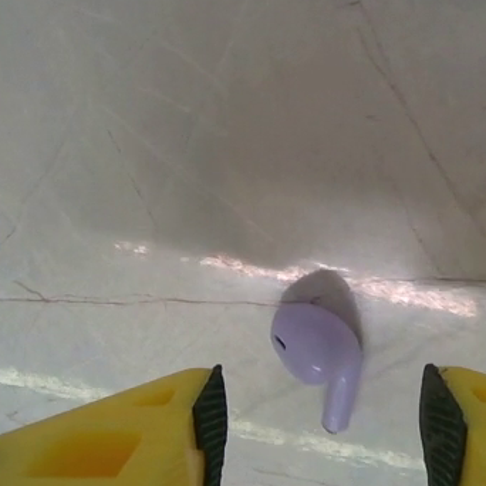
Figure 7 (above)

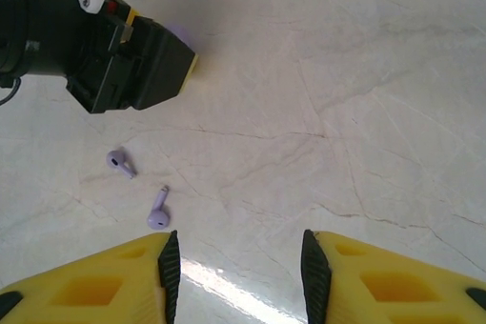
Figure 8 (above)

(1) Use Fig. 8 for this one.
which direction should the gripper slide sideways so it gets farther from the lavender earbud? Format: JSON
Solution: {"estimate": "right"}
